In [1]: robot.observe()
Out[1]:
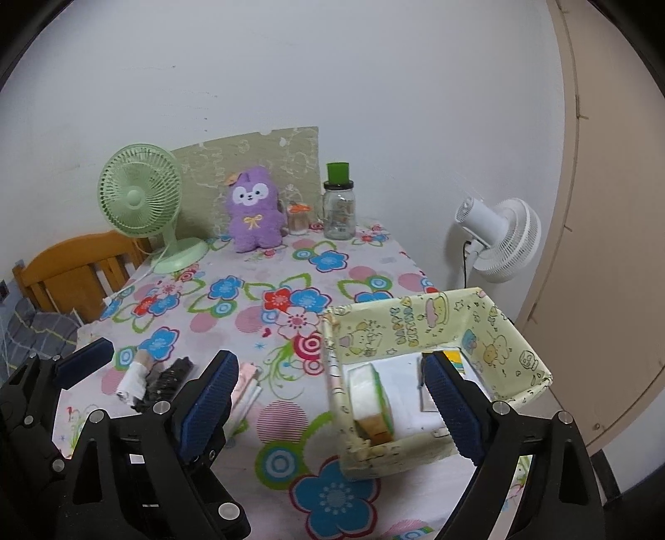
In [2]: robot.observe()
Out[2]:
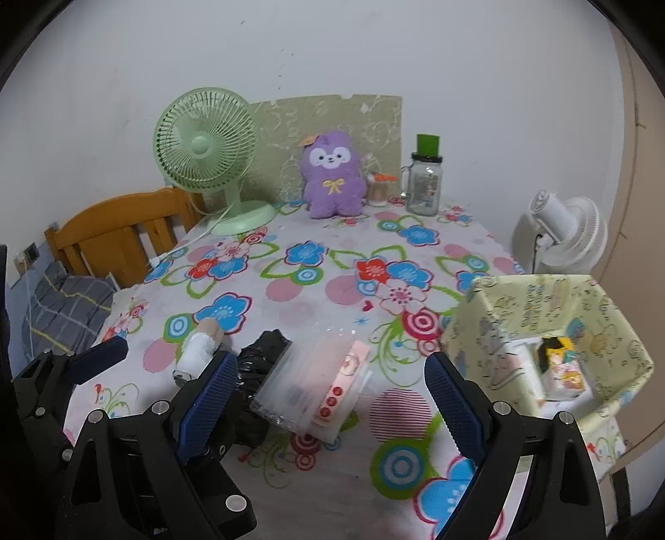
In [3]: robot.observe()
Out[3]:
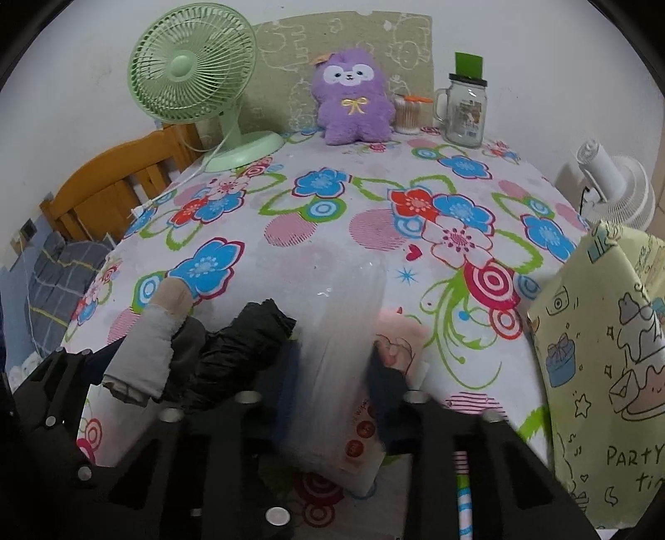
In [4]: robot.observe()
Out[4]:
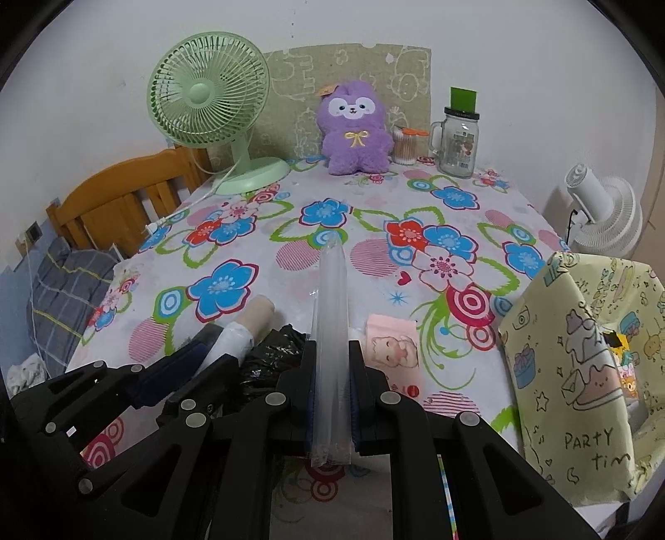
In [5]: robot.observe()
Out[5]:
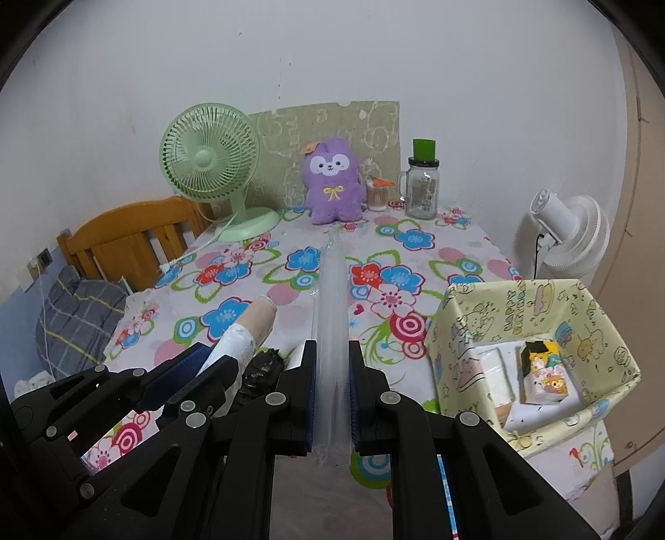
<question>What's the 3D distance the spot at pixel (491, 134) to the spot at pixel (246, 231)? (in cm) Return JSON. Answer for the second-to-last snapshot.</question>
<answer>{"value_cm": 61.6}</answer>
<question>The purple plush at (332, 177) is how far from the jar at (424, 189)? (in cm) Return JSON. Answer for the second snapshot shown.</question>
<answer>{"value_cm": 20.1}</answer>
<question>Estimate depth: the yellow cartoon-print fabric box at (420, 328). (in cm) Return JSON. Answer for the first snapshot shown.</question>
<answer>{"value_cm": 28.2}</answer>
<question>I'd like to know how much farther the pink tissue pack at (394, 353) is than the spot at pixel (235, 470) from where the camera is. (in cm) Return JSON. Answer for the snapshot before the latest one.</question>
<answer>{"value_cm": 11.6}</answer>
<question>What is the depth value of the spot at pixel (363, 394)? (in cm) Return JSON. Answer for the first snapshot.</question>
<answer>{"value_cm": 19.3}</answer>
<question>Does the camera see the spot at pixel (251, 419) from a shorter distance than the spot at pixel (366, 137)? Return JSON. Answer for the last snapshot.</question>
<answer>{"value": true}</answer>
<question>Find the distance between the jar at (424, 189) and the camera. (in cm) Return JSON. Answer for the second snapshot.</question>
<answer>{"value_cm": 50.5}</answer>
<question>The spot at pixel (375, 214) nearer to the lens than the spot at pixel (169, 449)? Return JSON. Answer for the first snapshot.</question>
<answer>{"value": false}</answer>
